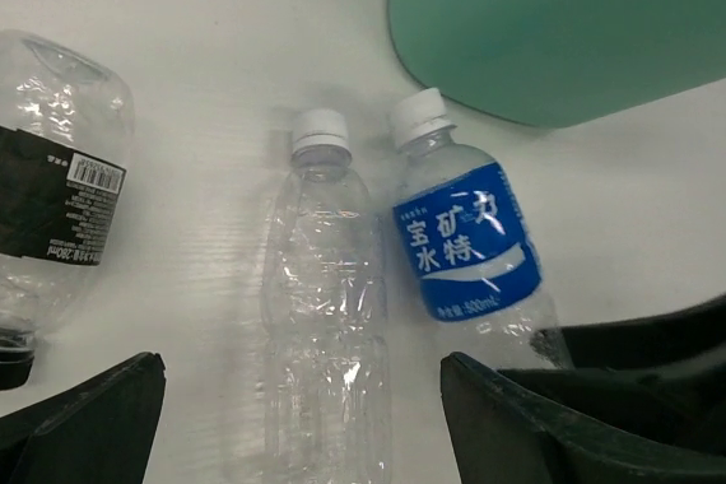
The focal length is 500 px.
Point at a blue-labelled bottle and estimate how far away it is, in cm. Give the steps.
Location: (459, 217)
Edge pixels: (409, 259), (523, 218)
Apparent size = sqrt((523 - 409)**2 + (259 - 218)**2) = 121 px
Physical size ~ 5.9 cm
Distance = focal length * physical size / apparent size = 500 * 5.9 / 121 = 24.4 cm
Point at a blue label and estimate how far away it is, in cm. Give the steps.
Location: (469, 250)
Edge pixels: (445, 183), (493, 311)
Apparent size = sqrt((493 - 445)**2 + (311 - 183)**2) = 137 px
Physical size ~ 6.8 cm
Distance = focal length * physical size / apparent size = 500 * 6.8 / 137 = 24.8 cm
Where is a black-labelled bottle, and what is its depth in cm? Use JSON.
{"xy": [28, 180], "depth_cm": 17.1}
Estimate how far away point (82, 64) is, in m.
0.182
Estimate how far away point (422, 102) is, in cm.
24.7
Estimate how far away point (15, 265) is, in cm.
17.8
